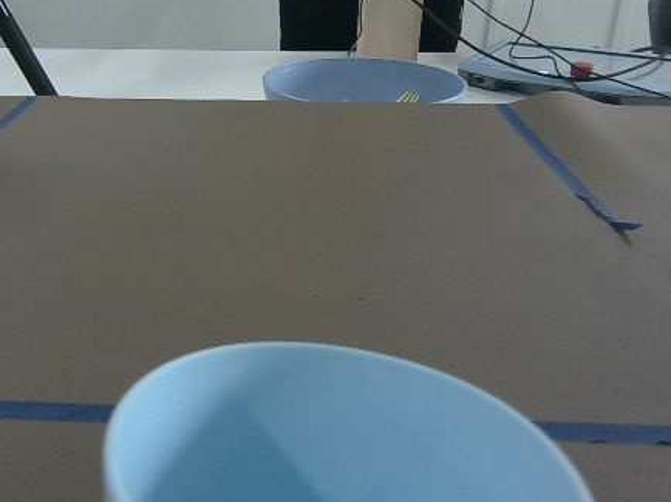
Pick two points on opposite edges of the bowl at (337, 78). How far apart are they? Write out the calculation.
True size ≈ 19.7 cm
Edge pixels: (263, 78), (463, 81)
Size in pixels = √((463 − 263)² + (81 − 78)²) = 200 px
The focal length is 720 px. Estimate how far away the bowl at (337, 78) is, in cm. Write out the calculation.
Depth = focal length × true size / size in pixels = 720 × 19.7 / 200 = 70.9 cm
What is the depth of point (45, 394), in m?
0.265
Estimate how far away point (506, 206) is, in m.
0.418
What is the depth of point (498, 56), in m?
1.092
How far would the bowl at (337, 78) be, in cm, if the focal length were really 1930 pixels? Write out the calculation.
Depth = focal length × true size / size in pixels = 1930 × 19.7 / 200 = 190.1 cm
